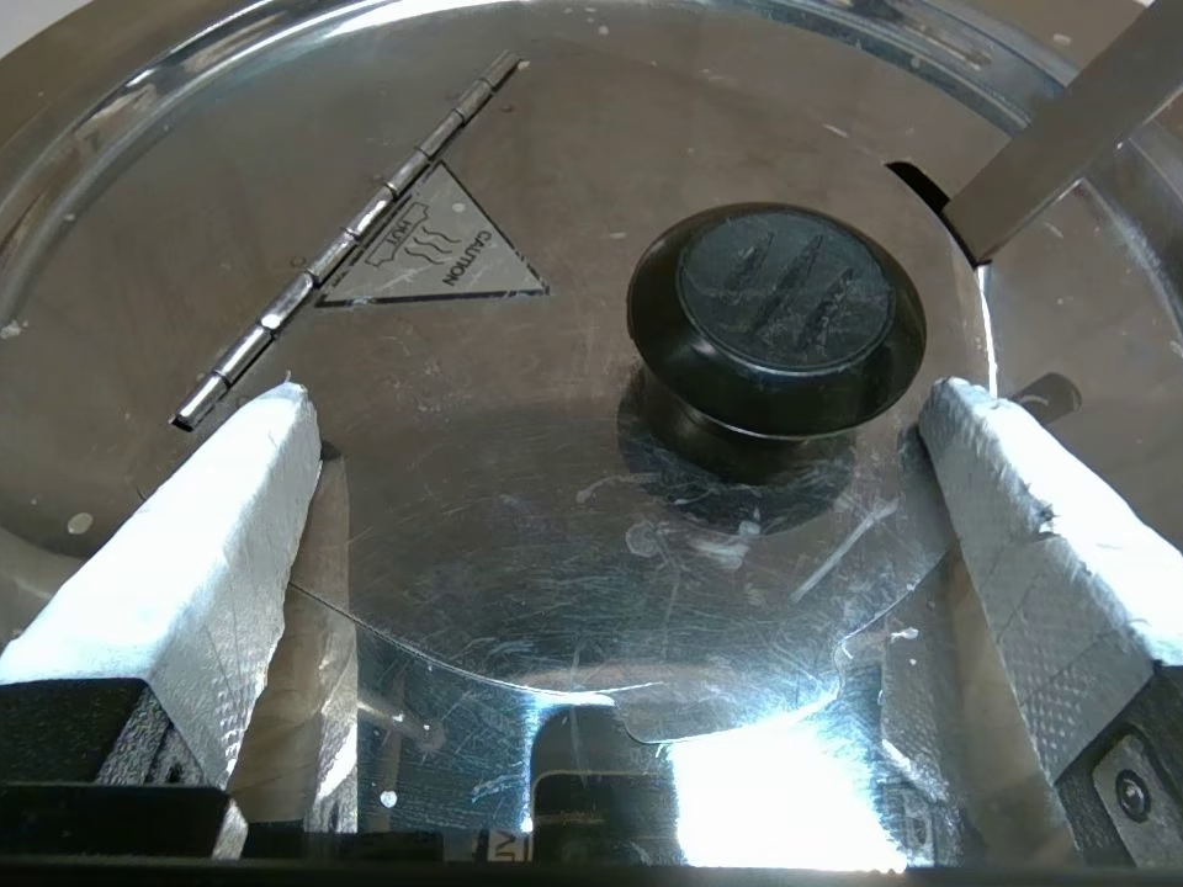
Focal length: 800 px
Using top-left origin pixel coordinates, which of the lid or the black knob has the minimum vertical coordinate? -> the black knob
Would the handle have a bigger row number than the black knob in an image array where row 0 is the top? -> no
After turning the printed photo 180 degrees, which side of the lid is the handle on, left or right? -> left
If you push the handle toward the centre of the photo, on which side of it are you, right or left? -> right
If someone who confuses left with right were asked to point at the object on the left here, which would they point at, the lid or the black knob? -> the black knob
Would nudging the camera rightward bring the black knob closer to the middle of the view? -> yes
